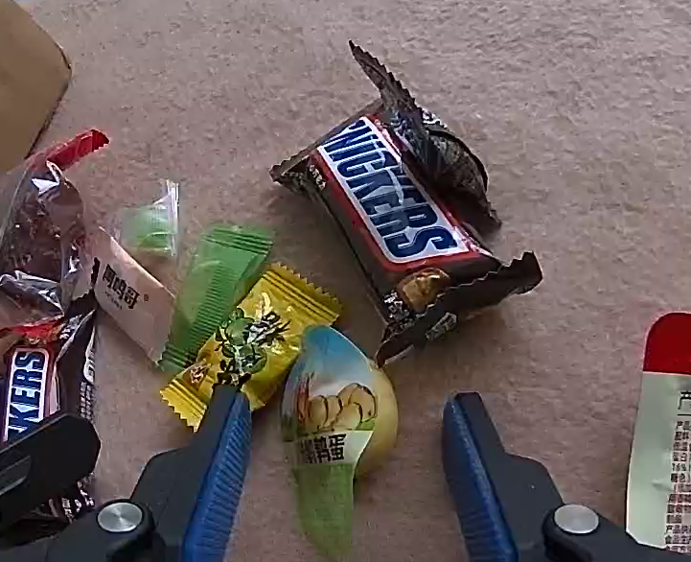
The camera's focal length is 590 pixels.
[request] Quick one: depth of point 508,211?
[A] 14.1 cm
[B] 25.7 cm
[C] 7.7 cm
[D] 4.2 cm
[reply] [A] 14.1 cm
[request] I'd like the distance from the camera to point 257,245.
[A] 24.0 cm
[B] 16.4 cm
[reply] [B] 16.4 cm
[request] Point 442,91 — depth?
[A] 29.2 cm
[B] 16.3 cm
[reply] [B] 16.3 cm
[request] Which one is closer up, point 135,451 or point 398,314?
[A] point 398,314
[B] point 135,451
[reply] [A] point 398,314
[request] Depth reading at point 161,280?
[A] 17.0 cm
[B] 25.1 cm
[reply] [A] 17.0 cm
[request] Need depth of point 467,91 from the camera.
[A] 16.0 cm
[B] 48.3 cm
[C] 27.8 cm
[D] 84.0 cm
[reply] [A] 16.0 cm
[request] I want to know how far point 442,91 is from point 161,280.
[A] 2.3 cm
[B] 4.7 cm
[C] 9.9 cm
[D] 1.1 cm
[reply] [C] 9.9 cm
